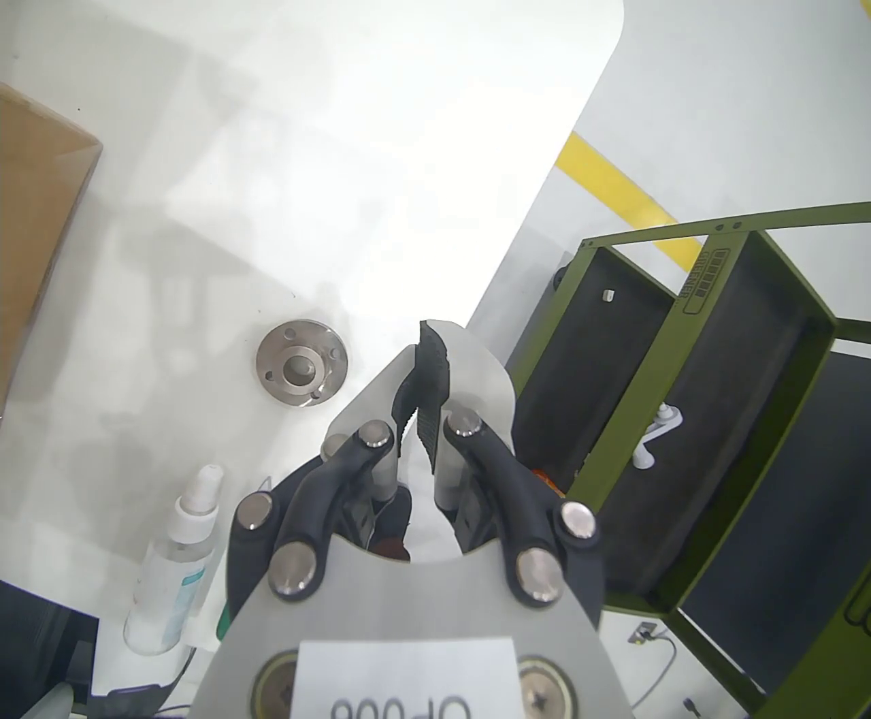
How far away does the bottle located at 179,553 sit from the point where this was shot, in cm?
The camera is 19.1 cm from the bottle located at 179,553.
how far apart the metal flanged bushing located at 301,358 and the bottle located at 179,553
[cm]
Straight line: 13.7 cm.
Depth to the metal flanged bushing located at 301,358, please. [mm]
206 mm or so.
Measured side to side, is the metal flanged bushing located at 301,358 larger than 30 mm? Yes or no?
yes
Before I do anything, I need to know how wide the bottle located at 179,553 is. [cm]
About 3.6 cm, judging by the image.
